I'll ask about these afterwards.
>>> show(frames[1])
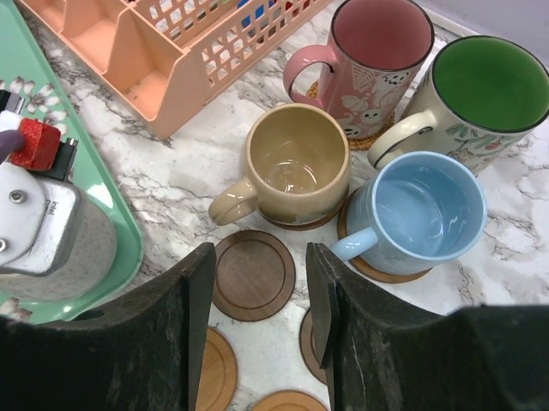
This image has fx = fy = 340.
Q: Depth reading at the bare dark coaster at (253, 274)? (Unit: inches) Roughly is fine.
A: 13
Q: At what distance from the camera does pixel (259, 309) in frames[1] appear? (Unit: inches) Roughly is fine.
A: 13
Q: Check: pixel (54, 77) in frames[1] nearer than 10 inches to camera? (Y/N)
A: N
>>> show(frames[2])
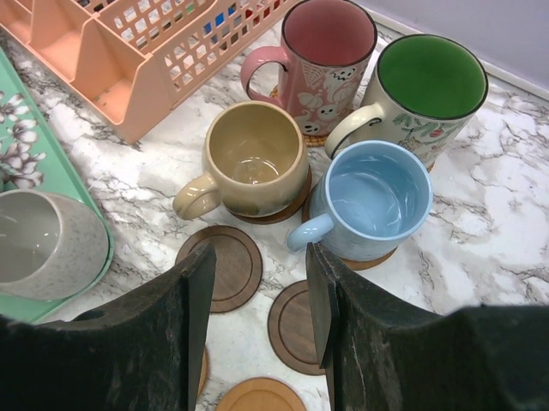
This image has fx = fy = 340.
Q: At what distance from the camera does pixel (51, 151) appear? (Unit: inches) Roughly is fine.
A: 15
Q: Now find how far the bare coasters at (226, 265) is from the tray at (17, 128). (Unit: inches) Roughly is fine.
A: 12
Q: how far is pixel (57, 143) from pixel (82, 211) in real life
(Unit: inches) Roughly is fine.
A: 5
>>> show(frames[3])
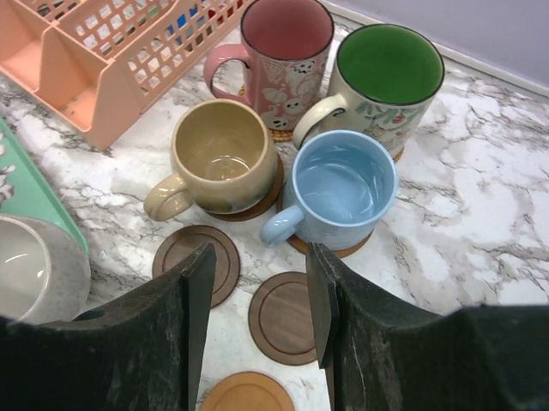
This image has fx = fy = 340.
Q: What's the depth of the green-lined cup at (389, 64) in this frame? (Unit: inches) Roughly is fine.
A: 14
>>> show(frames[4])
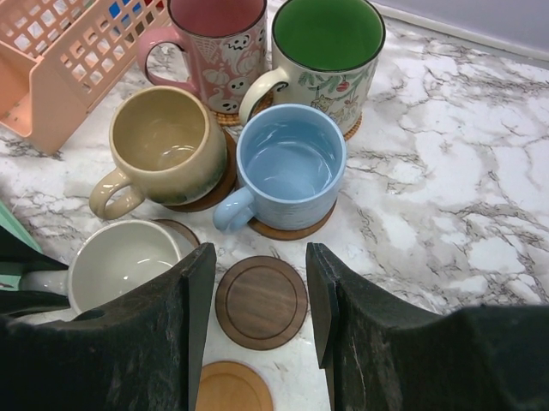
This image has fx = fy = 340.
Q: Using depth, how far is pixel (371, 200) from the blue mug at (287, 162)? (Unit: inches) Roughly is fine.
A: 4
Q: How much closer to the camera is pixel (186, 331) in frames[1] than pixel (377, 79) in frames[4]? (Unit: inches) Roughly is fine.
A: 13
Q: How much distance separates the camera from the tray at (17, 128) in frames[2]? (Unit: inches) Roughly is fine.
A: 15
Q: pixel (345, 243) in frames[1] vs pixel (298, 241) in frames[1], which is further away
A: pixel (298, 241) in frames[1]
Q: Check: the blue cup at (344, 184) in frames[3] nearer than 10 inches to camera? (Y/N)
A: N
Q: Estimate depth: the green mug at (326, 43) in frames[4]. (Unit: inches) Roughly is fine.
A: 14
